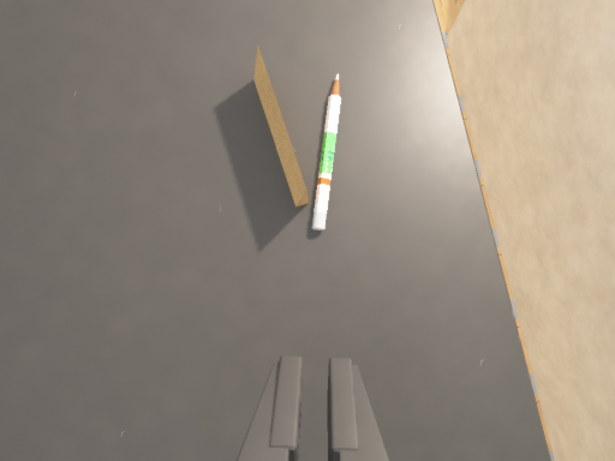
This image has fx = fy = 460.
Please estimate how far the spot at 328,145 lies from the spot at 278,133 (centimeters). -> 4.3
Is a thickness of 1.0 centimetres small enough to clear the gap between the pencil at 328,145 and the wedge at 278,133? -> no
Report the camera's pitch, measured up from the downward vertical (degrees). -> 8
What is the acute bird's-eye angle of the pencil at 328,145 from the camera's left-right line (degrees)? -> 83
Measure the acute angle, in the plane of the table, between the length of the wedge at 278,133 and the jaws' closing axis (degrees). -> 70
